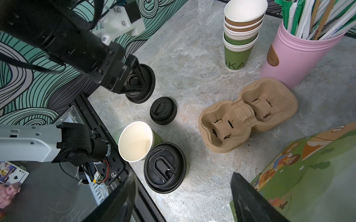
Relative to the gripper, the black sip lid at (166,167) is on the left.
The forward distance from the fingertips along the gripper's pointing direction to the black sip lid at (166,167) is 10.4 cm.
